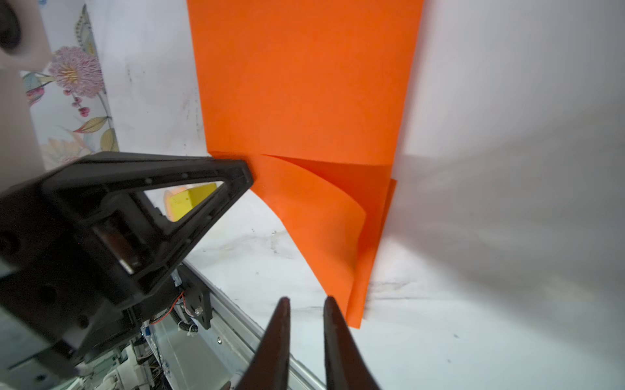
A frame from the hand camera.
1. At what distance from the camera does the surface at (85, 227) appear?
~9.1 cm.
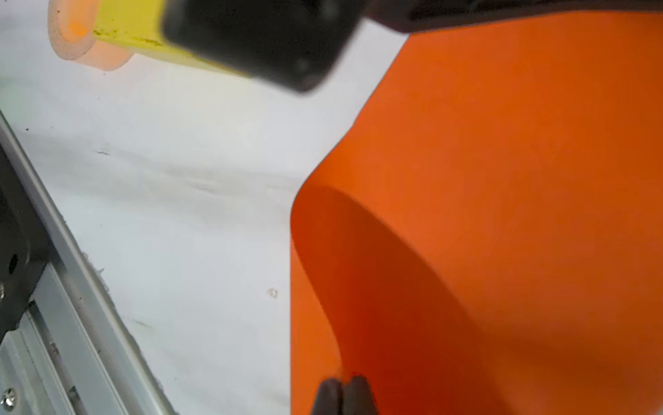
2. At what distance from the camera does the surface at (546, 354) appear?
~11.4 cm.
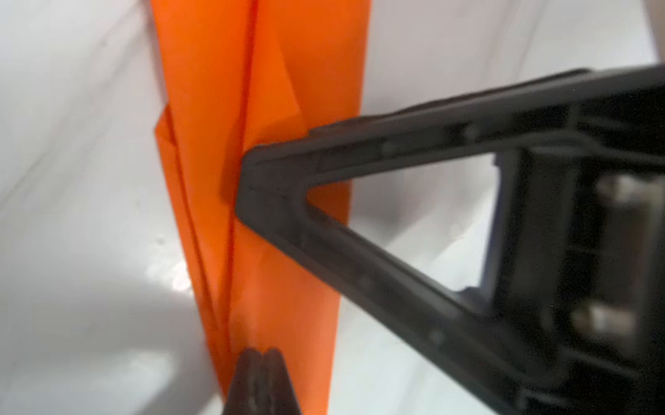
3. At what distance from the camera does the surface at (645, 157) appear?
~7.3 cm.
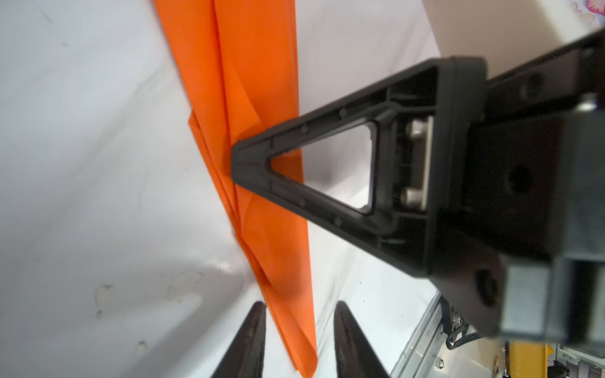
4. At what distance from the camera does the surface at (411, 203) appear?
~7.6 cm.
